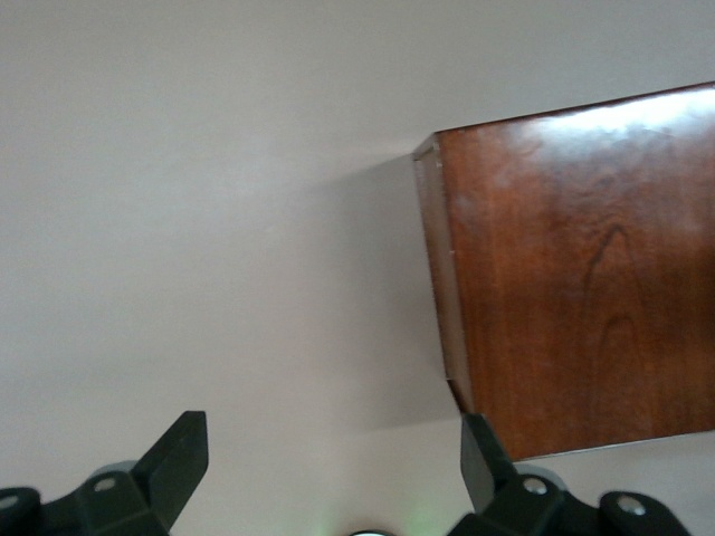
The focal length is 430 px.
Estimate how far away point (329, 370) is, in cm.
66.1
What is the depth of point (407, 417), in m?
0.67
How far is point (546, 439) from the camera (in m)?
0.45
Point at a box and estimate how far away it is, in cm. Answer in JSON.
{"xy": [581, 269], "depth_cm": 41.4}
